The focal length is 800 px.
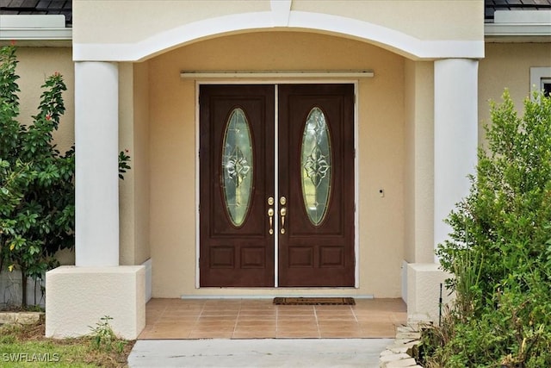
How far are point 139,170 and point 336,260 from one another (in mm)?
2662

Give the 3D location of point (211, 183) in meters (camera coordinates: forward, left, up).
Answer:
(9.93, 0.80, 0.01)

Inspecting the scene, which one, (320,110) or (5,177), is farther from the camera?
(320,110)

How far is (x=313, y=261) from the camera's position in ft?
32.4

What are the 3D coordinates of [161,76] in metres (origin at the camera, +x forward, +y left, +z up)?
(9.83, 1.40, 1.32)

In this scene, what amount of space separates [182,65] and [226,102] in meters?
0.71

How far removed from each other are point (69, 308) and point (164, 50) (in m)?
2.75

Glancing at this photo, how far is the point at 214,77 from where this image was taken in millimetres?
9773

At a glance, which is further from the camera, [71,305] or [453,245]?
[71,305]

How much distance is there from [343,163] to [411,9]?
2.41 metres

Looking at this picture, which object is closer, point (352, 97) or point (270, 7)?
point (270, 7)

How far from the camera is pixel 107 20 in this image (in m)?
8.07

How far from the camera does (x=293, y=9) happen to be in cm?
802

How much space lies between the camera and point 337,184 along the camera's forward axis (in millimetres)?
9891

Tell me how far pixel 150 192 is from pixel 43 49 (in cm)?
210

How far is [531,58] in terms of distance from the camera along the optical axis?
9344 mm

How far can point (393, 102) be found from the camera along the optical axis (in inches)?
383

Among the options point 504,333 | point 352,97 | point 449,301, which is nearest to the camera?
point 504,333

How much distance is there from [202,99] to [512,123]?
462cm

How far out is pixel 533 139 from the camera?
611cm

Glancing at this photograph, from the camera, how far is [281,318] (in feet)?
28.5

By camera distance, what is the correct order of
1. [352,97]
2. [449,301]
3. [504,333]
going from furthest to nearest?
[352,97] > [449,301] > [504,333]

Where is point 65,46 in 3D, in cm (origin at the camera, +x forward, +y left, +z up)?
(910, 239, 157)
